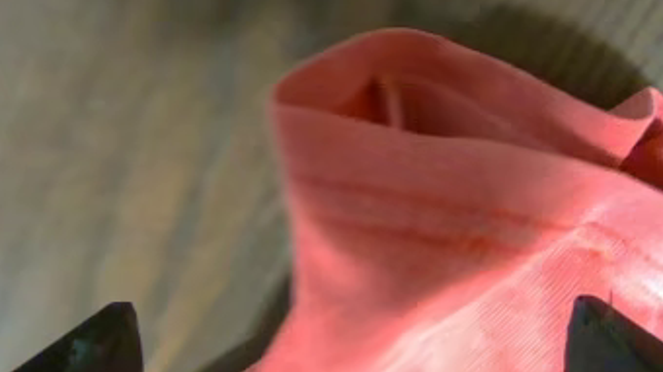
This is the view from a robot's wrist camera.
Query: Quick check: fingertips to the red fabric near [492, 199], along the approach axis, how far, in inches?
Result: Roughly 2.1 in.
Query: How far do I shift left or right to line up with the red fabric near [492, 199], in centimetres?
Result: 3.3 cm to the right, approximately.
